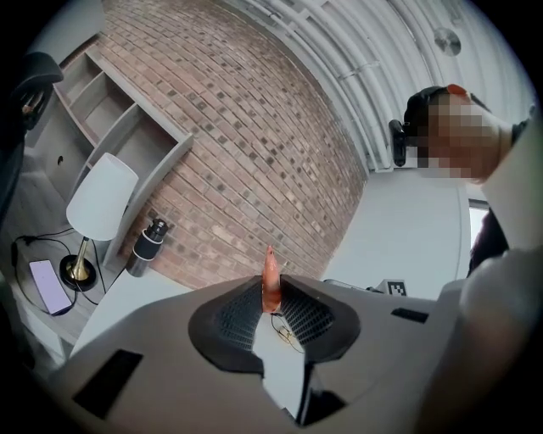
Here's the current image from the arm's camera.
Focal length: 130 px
What's the depth to the surface at (282, 287)? Reply in plain English. Roughly 10.4cm from the viewpoint.
So how far away from us is the surface at (174, 284) in this picture? Reply in plain English. Estimated at 49.2cm.
How far does the surface at (319, 219) lie from the point of view of this shot? Reply in plain English. It's roughly 95.8cm from the lens.
How far off is the surface at (321, 259) from whoever took this picture? Reply in plain English. Maybe 106.1cm.
